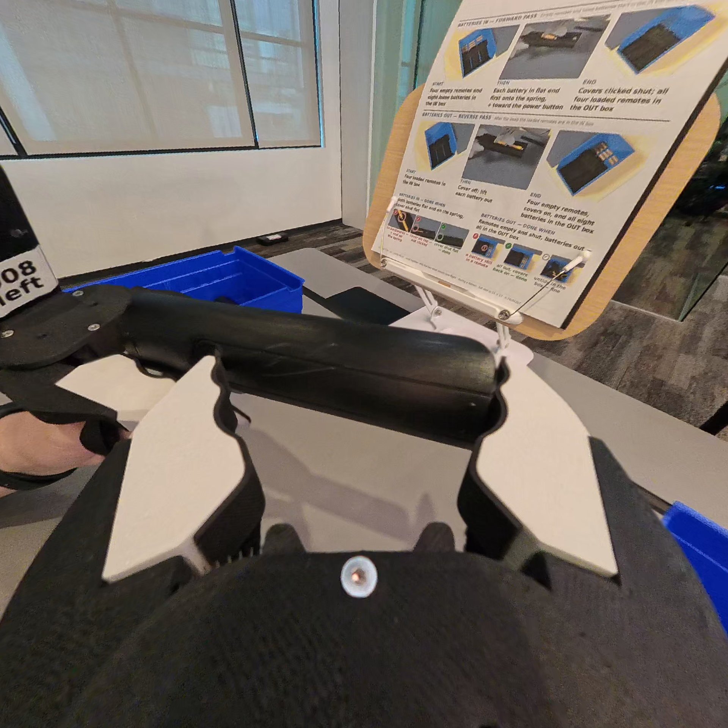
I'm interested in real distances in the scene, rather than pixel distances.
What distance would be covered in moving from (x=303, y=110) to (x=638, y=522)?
3.692m

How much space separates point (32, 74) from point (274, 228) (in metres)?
1.695

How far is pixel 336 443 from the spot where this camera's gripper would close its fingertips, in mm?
251

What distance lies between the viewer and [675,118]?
25.2cm

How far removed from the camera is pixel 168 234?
2.489 m

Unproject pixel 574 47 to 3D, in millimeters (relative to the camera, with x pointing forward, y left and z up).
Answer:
(295, -204, 306)

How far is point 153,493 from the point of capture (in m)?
0.068

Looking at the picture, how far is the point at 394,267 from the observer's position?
1.422ft

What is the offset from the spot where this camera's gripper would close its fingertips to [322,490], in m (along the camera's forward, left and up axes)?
(0.181, 0.044, -0.142)

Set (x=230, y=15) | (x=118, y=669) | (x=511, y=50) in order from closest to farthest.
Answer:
(x=118, y=669), (x=511, y=50), (x=230, y=15)

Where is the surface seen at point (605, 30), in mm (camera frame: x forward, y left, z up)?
(282, -223, 308)

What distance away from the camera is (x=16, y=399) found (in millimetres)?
140

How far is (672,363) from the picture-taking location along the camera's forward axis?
66.83 inches

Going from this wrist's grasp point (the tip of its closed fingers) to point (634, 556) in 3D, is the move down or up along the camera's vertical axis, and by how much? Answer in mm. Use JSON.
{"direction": "down", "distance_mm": 42}

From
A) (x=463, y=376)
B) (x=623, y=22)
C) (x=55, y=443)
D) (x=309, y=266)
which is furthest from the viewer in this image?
(x=309, y=266)

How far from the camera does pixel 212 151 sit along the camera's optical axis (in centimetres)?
244.3

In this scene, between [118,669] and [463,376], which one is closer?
[118,669]

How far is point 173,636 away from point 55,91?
304.5 cm

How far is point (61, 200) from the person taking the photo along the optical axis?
200.2cm

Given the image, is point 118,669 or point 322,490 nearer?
point 118,669

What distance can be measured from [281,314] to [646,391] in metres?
1.998

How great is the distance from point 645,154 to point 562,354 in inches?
67.63

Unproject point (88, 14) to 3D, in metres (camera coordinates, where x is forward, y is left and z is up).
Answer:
(1.788, 1.612, 2.043)

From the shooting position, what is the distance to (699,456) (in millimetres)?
373

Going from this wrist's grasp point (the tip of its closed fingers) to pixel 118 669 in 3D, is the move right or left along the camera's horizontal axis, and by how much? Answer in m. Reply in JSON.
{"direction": "left", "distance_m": 0.032}

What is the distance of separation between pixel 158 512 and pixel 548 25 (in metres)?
0.505

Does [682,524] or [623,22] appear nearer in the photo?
[682,524]
